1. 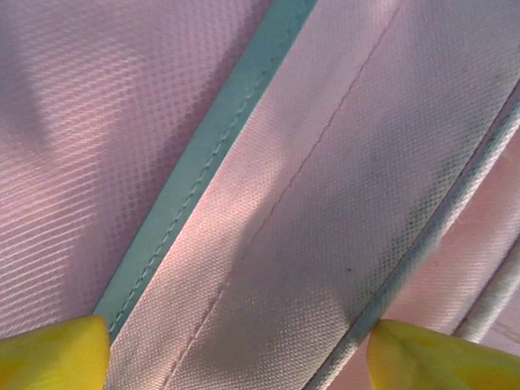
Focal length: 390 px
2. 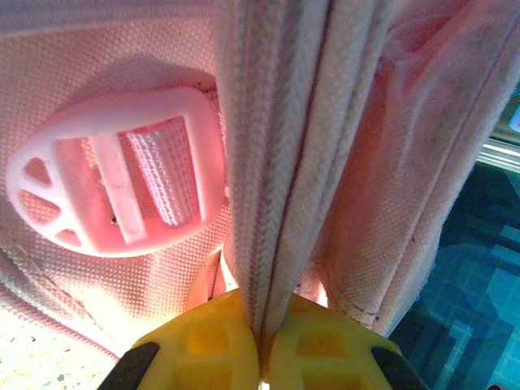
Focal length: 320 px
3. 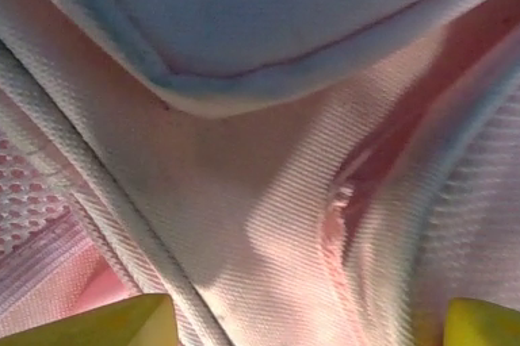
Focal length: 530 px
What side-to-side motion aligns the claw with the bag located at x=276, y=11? 0.2 inches left
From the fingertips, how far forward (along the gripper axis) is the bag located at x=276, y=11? around 0.7 inches
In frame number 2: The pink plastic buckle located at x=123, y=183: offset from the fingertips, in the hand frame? 1.4 inches left, then 1.6 inches up, then 0.1 inches forward
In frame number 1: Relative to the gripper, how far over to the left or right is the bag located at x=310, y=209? 0.7 inches right
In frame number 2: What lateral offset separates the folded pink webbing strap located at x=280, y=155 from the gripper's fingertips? 0.1 inches right
